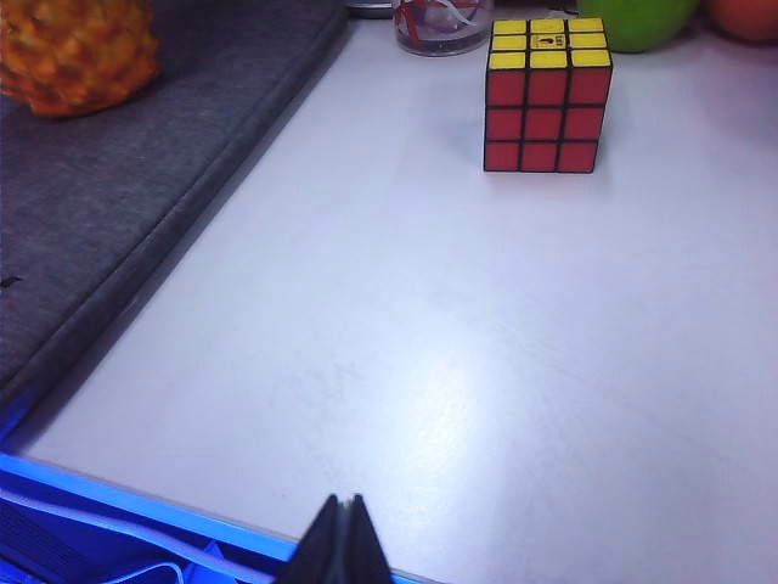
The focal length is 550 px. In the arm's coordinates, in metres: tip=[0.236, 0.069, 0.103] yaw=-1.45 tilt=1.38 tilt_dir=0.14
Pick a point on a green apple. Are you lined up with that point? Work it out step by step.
Green apple: at (638, 24)
Going straight down, the gripper lands: below the image
Offset right in the image ~ 0.154 m
Offset up in the image ~ 0.332 m
Image right, in the arm's axes = (cos(yaw), sin(yaw)) = (cos(-1.45), sin(-1.45)) = (0.121, -0.993)
Image up, in the arm's axes = (-sin(yaw), cos(yaw)) = (0.993, 0.121)
Move = offset right * image right + offset up * image up = 0.154 * (0.121, -0.993) + 0.332 * (0.993, 0.121) = (0.348, -0.113) m
Goal = tip + move = (0.236, 0.069) + (0.348, -0.113) = (0.584, -0.044) m
Distance to move = sqrt(0.348**2 + (-0.113)**2) = 0.366 m
Lined up (within 0.02 m)? 0.366 >= 0.02, so no
